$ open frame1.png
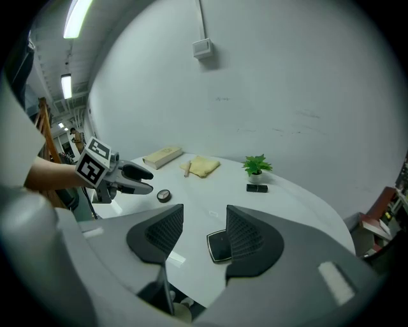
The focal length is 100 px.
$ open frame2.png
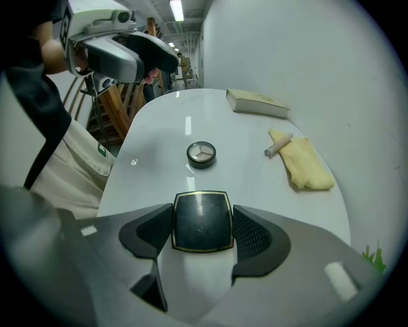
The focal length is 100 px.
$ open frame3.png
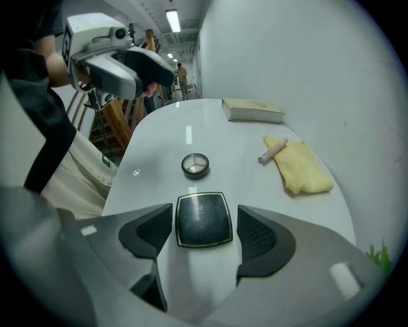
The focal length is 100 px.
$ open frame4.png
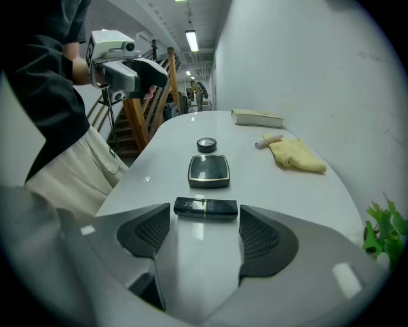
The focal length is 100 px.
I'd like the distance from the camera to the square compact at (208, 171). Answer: 153 millimeters
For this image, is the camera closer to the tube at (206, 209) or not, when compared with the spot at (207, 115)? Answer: yes
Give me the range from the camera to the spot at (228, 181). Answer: 139 millimeters
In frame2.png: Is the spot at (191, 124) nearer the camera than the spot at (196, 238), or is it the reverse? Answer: the spot at (196, 238)
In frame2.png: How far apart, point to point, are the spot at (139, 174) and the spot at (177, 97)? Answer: 413 millimeters
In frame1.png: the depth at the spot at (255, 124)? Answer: 415 millimeters
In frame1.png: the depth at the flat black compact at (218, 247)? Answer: 164 millimeters
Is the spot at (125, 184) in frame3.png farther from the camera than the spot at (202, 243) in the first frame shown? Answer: no
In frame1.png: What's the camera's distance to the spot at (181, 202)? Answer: 304 millimeters
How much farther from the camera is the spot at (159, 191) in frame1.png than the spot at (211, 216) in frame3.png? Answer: 243 millimeters
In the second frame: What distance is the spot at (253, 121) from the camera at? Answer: 265 millimeters
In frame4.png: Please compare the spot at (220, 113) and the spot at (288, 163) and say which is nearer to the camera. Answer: the spot at (288, 163)
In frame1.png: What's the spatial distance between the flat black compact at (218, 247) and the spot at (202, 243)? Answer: 44 millimeters
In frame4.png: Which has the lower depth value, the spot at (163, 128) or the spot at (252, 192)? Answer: the spot at (252, 192)
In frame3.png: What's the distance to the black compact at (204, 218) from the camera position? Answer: 106 millimeters
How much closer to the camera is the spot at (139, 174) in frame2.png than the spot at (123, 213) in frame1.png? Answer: 100 millimeters
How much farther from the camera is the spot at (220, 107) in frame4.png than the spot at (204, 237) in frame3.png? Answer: 2043 millimeters
